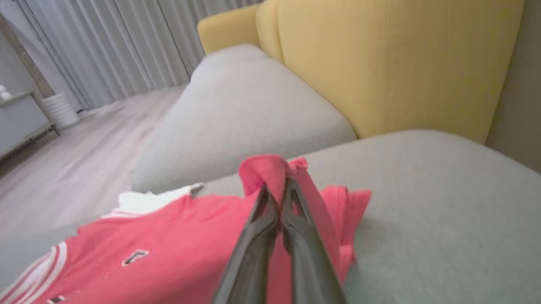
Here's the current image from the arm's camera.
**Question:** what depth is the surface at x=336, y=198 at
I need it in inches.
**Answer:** 8.2 inches

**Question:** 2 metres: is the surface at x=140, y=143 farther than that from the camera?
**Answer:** no

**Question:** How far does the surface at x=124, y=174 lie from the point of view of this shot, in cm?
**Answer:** 134.2 centimetres

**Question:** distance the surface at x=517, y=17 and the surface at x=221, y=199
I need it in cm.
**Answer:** 61.1 centimetres

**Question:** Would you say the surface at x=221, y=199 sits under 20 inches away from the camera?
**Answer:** yes

